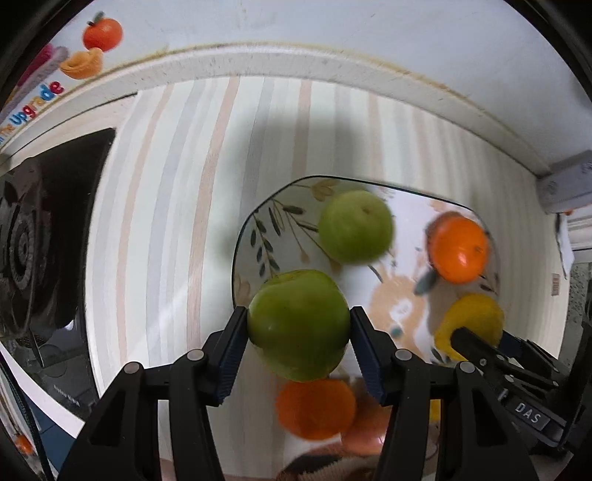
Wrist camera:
the spot at pixel (307, 119) camera distance - 20.2 centimeters
the spot at pixel (356, 101) camera depth - 21.0 centimeters
the spot at pixel (223, 298) or the spot at pixel (382, 357) nearer camera - the spot at pixel (382, 357)
